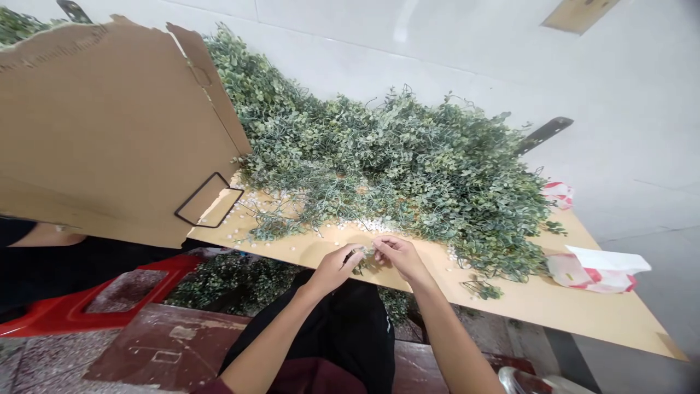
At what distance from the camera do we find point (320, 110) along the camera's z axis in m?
0.55

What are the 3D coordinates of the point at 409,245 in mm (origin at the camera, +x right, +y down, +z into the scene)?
(143, 135, 368)

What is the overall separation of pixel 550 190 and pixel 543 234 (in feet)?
0.75

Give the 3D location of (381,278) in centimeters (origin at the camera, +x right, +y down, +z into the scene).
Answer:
(8.7, 23.9, 38.6)

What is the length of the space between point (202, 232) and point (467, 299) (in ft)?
2.08

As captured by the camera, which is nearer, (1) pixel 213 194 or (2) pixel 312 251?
(2) pixel 312 251

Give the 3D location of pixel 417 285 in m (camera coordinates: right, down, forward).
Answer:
(0.141, 0.218, 0.323)

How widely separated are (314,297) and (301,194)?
1.045 feet

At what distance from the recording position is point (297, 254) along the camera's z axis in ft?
1.28

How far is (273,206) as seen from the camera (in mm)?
461

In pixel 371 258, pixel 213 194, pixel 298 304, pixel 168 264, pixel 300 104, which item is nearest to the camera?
pixel 298 304

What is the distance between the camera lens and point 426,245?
1.524 ft

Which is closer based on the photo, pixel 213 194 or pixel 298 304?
pixel 298 304

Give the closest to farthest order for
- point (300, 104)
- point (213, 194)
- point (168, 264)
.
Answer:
1. point (213, 194)
2. point (300, 104)
3. point (168, 264)

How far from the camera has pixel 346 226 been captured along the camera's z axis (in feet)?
1.49

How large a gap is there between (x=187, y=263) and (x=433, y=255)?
124.9 cm

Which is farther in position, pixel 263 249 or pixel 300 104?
pixel 300 104

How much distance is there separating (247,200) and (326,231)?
0.771ft

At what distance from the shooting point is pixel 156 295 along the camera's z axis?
0.77 metres

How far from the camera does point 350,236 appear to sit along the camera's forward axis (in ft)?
1.43

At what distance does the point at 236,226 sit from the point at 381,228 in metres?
0.36

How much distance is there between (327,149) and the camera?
0.55m

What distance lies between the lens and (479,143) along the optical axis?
476 mm
